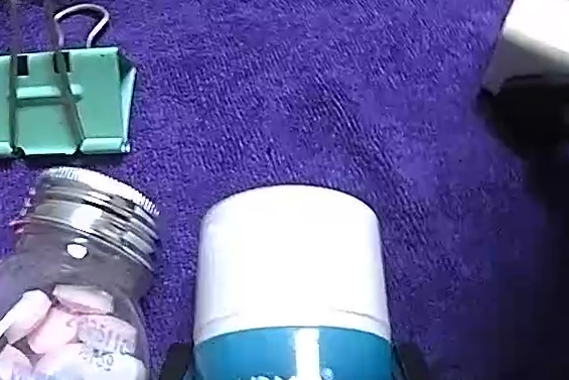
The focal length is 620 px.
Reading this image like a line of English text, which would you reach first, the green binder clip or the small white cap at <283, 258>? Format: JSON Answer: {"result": "the green binder clip"}
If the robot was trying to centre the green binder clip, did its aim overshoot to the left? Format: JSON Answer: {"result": "no"}
